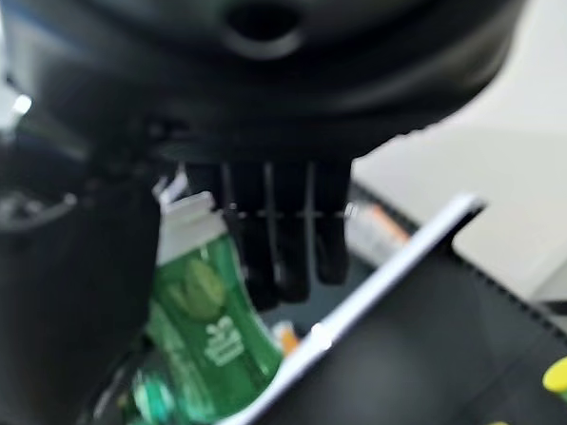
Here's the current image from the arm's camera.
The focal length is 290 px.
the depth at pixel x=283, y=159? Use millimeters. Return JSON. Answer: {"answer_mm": 74}
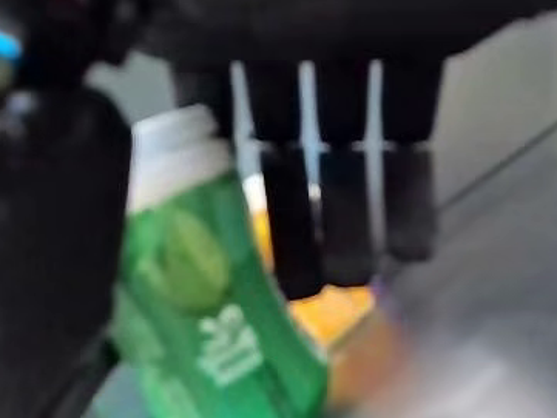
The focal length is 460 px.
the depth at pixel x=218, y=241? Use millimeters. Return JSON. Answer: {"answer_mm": 88}
